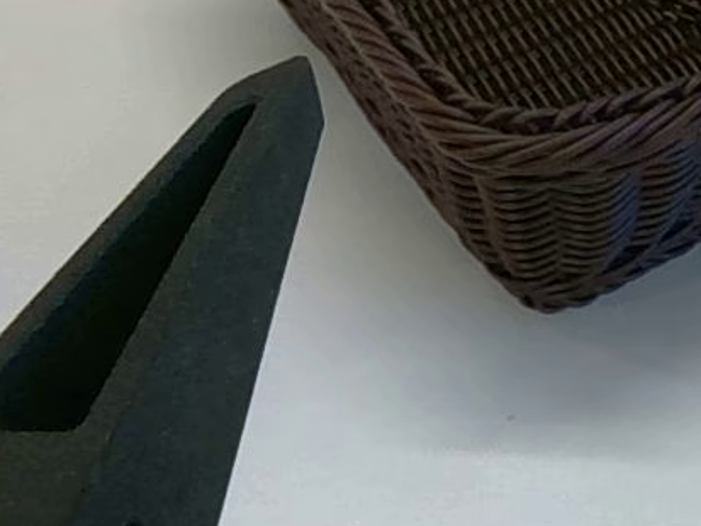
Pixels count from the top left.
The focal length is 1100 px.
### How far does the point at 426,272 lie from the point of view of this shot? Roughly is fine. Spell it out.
thirty-six centimetres

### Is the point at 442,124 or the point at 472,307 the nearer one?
the point at 442,124

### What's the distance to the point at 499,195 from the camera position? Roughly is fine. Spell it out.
twenty-nine centimetres

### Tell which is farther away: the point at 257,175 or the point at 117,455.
the point at 257,175

